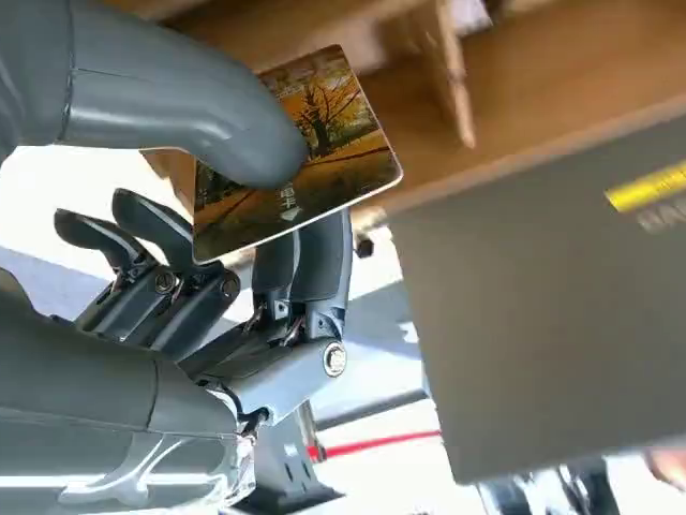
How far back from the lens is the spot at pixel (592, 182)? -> 325 millimetres
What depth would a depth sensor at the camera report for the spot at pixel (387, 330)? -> 3691 millimetres
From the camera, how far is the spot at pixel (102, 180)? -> 312 millimetres
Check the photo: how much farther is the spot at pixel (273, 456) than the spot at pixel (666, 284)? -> 1119 millimetres
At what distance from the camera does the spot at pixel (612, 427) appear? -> 242 millimetres
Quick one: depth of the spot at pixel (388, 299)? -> 3070 millimetres
